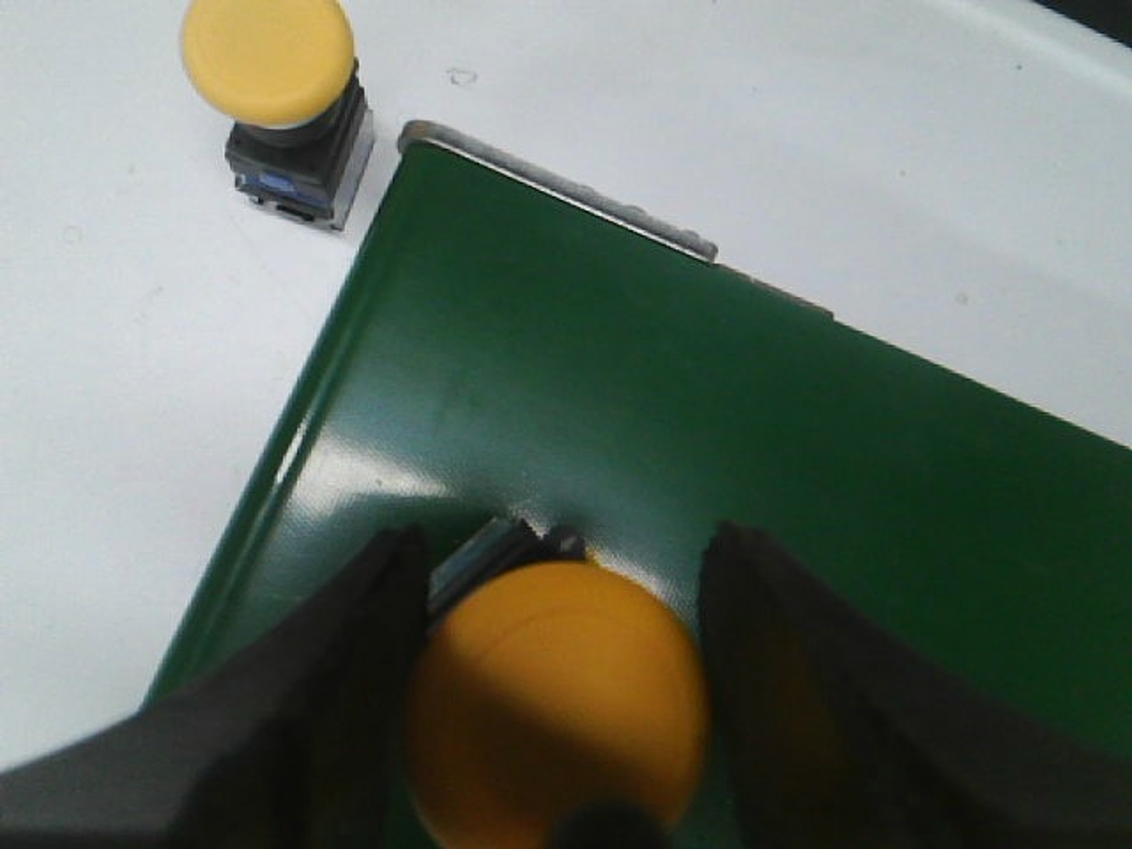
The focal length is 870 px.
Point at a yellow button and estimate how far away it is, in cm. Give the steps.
Location: (269, 62)
Opposite edges: (184, 63), (352, 63)
Apparent span = 352 - 184 = 168 px
Physical span ≈ 3.7 cm
Depth = focal length * physical span / apparent span = 870 * 3.7 / 168 = 19.2 cm
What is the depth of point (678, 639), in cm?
11.3
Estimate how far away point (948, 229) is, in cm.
29.8
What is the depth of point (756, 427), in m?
0.207
